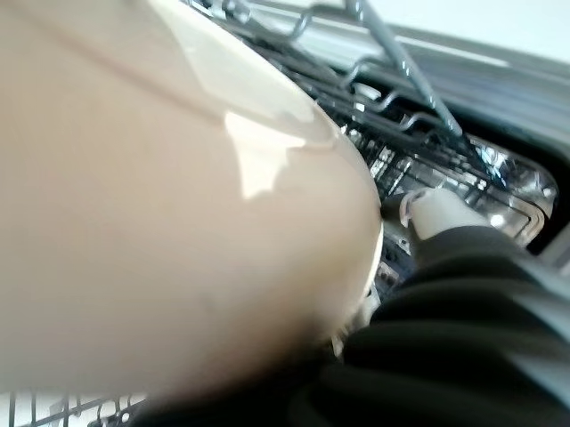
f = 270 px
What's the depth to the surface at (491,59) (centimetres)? 14.2
